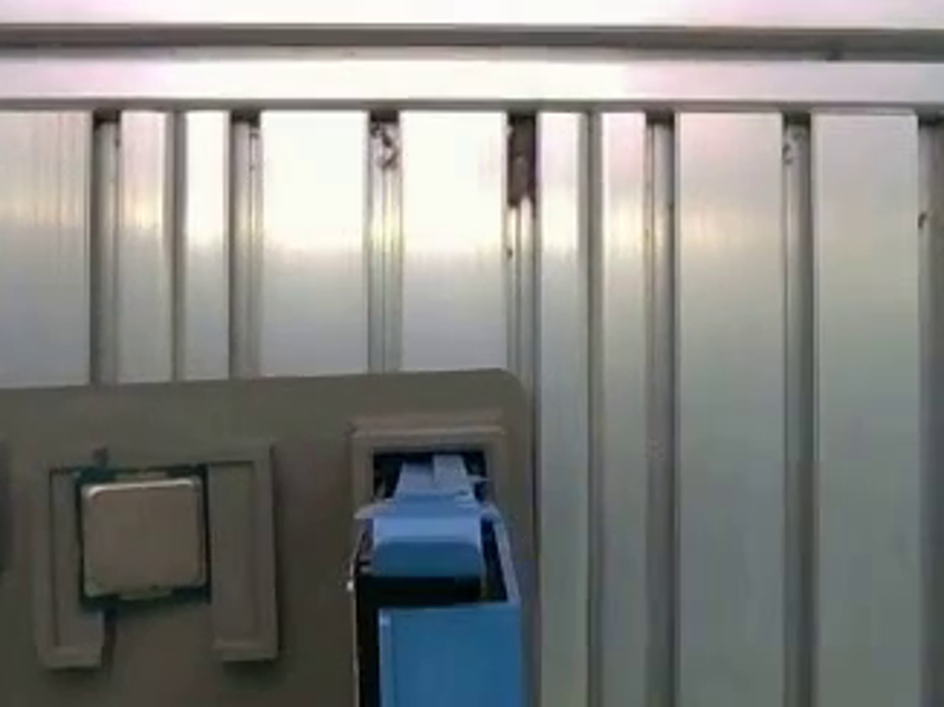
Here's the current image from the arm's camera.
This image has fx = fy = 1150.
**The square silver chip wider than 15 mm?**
Yes

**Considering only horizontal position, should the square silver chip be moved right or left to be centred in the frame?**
Right

